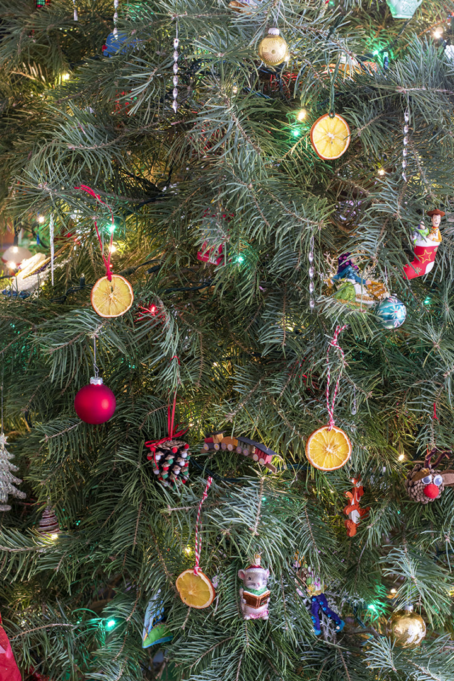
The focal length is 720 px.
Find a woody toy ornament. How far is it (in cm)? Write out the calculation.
Location: (425, 246)
Opposite edges: (413, 279), (437, 209)
Span in pixels = sqrt((437 - 413)^2 + (279 - 209)^2) = 74 px
Real span ≈ 10.4 cm
Distance from the camera = focal length * real span / span in pixels = 720 * 10.4 / 74 = 101.2 cm
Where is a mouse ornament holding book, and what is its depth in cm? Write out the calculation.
Location: (255, 591)
Opposite edges: (255, 553), (255, 619)
Span in pixels = 619 - 553 = 66 px
Real span ≈ 9.3 cm
Distance from the camera = focal length * real span / span in pixels = 720 * 9.3 / 66 = 101.5 cm
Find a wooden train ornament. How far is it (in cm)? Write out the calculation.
Location: (241, 448)
Opposite edges: (205, 437), (276, 456)
Span in pixels = sqrt((276 - 205)^2 + (456 - 437)^2) = 73 px
Real span ≈ 11.1 cm
Distance from the camera = focal length * real span / span in pixels = 720 * 11.1 / 73 = 109.5 cm
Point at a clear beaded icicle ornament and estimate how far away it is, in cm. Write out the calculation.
Location: (176, 69)
Opposite edges: (174, 112), (177, 19)
Span in pixels = sqrt((177 - 174)^2 + (112 - 19)^2) = 93 px
Real span ≈ 12.2 cm
Distance from the camera = focal length * real span / span in pixels = 720 * 12.2 / 93 = 94.5 cm
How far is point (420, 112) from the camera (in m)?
0.99
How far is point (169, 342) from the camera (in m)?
1.01
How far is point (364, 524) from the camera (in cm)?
115.2
